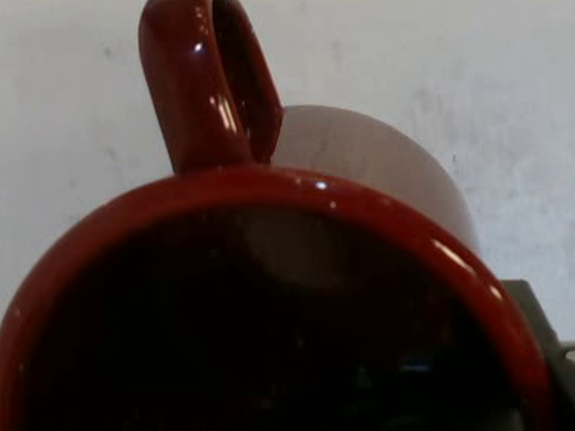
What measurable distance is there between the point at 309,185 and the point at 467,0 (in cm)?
18.9

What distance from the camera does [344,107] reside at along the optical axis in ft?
0.977

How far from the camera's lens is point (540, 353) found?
0.440 feet

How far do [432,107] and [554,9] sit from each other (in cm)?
5.1

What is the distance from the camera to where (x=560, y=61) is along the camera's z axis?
0.953 ft

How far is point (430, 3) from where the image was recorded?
301 millimetres

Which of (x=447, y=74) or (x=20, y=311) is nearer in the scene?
(x=20, y=311)

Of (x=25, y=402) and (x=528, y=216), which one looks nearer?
(x=25, y=402)

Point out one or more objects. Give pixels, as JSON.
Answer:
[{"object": "red mug", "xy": [280, 312]}]

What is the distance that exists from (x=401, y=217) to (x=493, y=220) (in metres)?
0.159

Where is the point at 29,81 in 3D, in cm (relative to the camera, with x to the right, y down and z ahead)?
(-8.6, -4.5, 31.3)

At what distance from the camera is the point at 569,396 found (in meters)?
0.126

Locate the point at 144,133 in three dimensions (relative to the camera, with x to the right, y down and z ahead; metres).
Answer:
(-0.047, -0.027, 0.304)

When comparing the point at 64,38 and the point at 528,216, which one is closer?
the point at 528,216

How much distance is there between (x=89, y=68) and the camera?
31.1 cm

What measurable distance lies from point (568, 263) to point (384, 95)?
0.078 meters

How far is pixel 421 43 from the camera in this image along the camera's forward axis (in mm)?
298

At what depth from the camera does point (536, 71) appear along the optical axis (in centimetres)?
29.1
